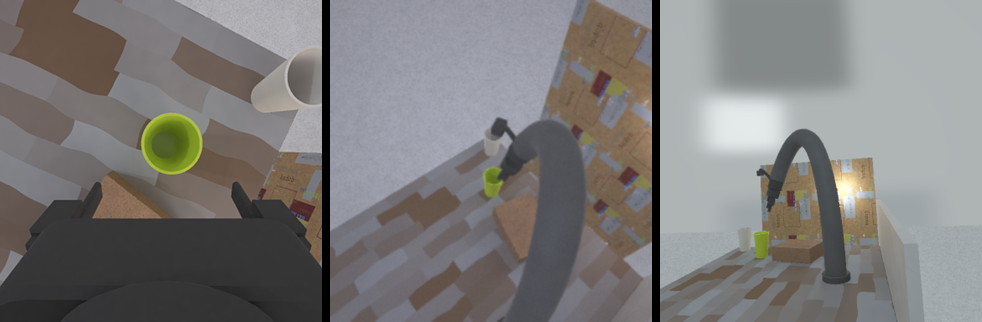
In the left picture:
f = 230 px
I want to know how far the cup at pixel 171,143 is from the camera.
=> About 34.5 centimeters.
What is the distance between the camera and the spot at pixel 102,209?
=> 29.1 centimeters, roughly.
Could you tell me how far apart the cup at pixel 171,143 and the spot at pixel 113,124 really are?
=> Somewhere around 9.3 centimeters.
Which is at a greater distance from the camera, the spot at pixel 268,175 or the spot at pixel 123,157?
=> The spot at pixel 268,175 is the farther one.
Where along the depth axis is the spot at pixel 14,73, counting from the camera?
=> 32.8 centimeters.
